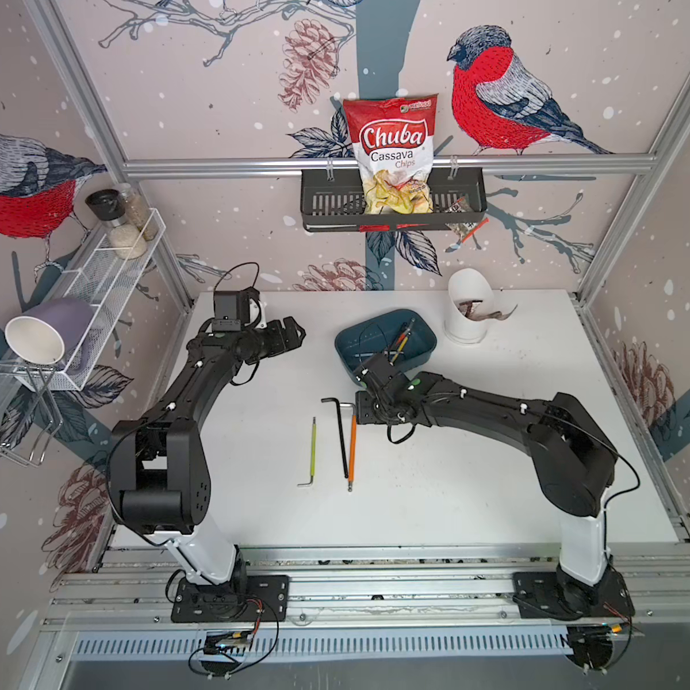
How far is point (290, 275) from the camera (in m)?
1.239
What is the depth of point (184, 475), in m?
0.468
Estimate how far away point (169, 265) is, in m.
1.150
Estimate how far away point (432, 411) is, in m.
0.632
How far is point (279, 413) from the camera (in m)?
1.004
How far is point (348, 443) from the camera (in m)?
0.940
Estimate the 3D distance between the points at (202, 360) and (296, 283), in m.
0.671
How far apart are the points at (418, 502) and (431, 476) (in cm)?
6.0
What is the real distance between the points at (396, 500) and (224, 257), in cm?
79.3
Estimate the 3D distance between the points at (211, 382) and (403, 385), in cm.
31.4
